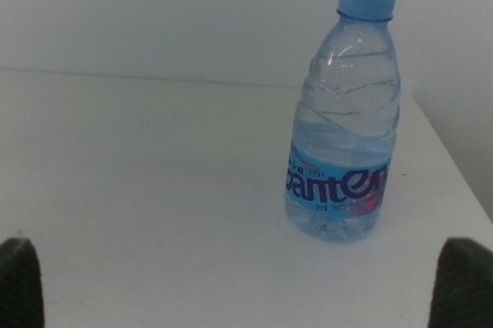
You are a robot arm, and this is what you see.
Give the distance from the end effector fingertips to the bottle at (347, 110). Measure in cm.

Approx. 26.5 cm.

